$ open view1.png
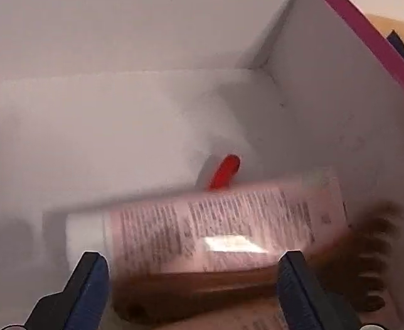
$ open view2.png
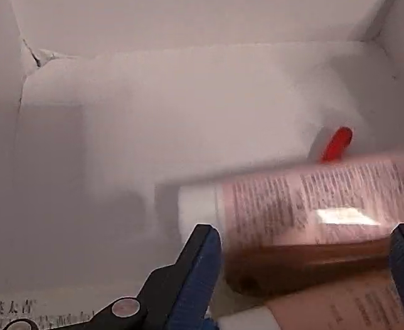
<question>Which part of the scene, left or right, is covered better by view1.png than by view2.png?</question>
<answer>Right.</answer>
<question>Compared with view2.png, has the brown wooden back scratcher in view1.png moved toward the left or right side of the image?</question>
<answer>Left.</answer>
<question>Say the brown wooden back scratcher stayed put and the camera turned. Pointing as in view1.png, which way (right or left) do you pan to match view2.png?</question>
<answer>Left.</answer>
